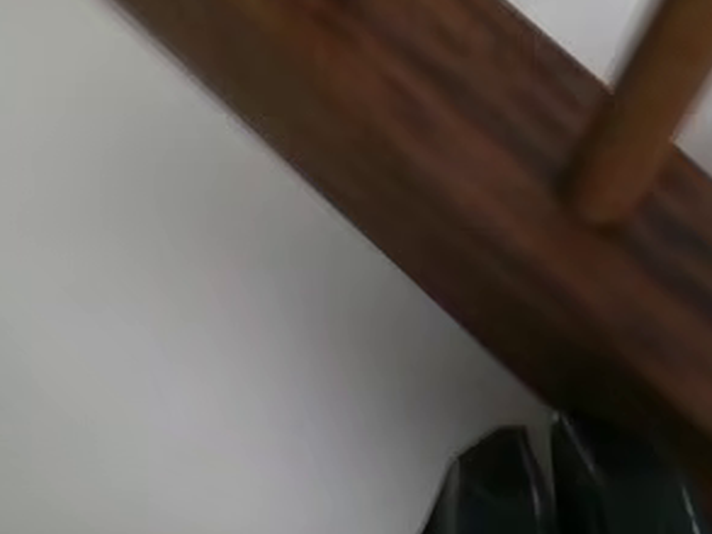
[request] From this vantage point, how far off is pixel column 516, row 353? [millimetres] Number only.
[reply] 105
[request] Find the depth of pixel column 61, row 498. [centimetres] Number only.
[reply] 10.0
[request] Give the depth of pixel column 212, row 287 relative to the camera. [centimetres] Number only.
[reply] 11.3
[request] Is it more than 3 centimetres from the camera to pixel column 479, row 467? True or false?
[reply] True
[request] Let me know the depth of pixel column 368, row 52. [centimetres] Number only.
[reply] 10.8
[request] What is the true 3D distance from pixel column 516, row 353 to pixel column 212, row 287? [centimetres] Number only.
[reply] 3.6
